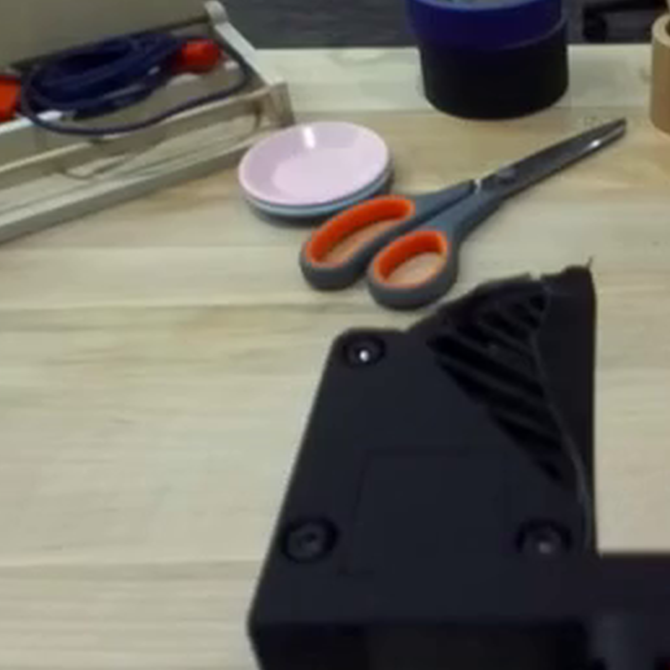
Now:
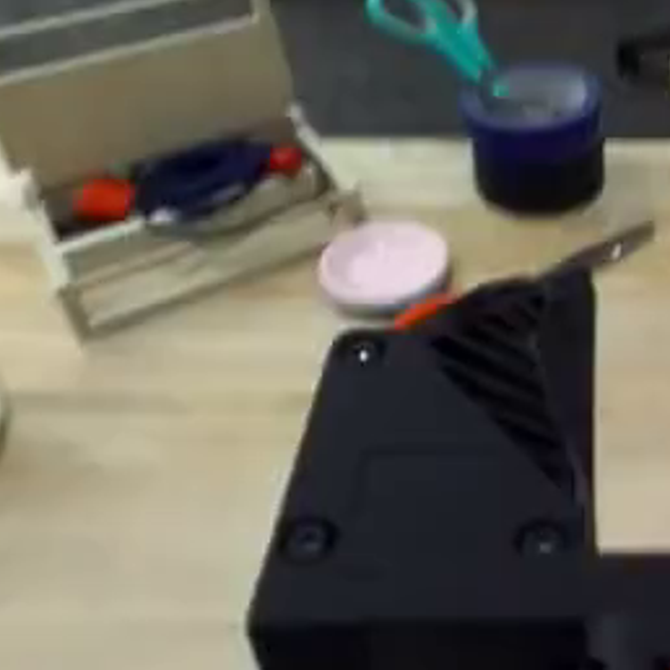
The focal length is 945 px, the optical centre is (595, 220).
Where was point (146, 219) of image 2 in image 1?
[33, 118]
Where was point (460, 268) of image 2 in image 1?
[405, 173]
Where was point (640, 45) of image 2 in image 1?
[606, 7]
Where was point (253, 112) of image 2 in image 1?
[167, 11]
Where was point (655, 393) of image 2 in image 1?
[631, 296]
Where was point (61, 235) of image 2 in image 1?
out of view
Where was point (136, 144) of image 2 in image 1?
[24, 39]
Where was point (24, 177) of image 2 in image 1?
out of view
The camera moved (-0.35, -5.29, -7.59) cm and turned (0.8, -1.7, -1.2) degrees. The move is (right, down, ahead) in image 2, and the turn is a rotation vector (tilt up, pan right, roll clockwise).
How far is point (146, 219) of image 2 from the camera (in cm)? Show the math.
Same point in image 1: (33, 118)
Lens distortion: small
Without the rotation = (33, 118) rotated by (-0.8, 1.7, 1.2) degrees = (73, 122)
Parallax in y = 122 − 219 = -97 px
Pixels from centre = 122 − 220 = -98 px
Depth = (focal length × move down − pixels from centre × move ahead) / parallax = (945 × (-5.29) − (-98) × (-7.59)) / (-97) = (-4999.05 − 743.82) / (-97) = -5742.87 / (-97) = 59.2 cm
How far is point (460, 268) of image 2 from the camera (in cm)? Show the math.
Same point in image 1: (405, 173)
Lens distortion: small
Without the rotation = (405, 173) rotated by (-0.8, 1.7, 1.2) degrees = (435, 183)
Parallax in y = 183 − 268 = -85 px
Pixels from centre = 183 − 220 = -37 px
Depth = (focal length × move down − pixels from centre × move ahead) / parallax = (945 × (-5.29) − (-37) × (-7.59)) / (-85) = (-4999.05 − 280.83) / (-85) = -5279.88 / (-85) = 62.1 cm
